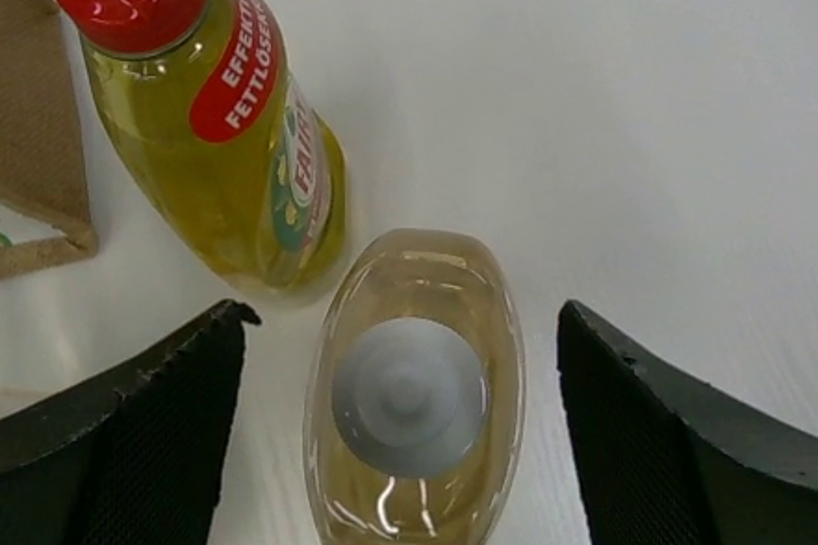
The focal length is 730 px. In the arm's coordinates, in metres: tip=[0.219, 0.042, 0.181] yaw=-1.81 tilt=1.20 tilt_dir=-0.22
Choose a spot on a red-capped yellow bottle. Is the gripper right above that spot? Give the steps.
Red-capped yellow bottle: at (203, 108)
Where the gripper would land: (397, 314)
Gap right in the picture ≈ -0.047 m
Gap up in the picture ≈ 0.050 m
Picture right, in the arm's axes = (cos(yaw), sin(yaw)) = (cos(-1.81), sin(-1.81)) = (-0.237, -0.972)
Picture up, in the arm's axes = (-sin(yaw), cos(yaw)) = (0.972, -0.237)
Move = gap right × picture right + gap up × picture up = -0.047 × (-0.237, -0.972) + 0.050 × (0.972, -0.237) = (0.060, 0.034) m
New position = tip + move = (0.219, 0.042) + (0.060, 0.034) = (0.279, 0.076) m
Distance to move = √(0.060² + 0.034²) = 0.069 m
Lined up (within 0.02 m)? 0.069 ≥ 0.02, so no
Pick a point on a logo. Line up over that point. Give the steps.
Logo: at (299, 188)
Where the gripper would land: (397, 314)
Gap right in the picture ≈ -0.037 m
Gap up in the picture ≈ 0.056 m
Picture right, in the arm's axes = (cos(yaw), sin(yaw)) = (cos(-1.81), sin(-1.81)) = (-0.237, -0.972)
Picture up, in the arm's axes = (-sin(yaw), cos(yaw)) = (0.972, -0.237)
Move = gap right × picture right + gap up × picture up = -0.037 × (-0.237, -0.972) + 0.056 × (0.972, -0.237) = (0.063, 0.023) m
New position = tip + move = (0.219, 0.042) + (0.063, 0.023) = (0.282, 0.065) m
Distance to move = √(0.063² + 0.023²) = 0.067 m
Already lined up (within 0.02 m)? 0.067 ≥ 0.02, so no
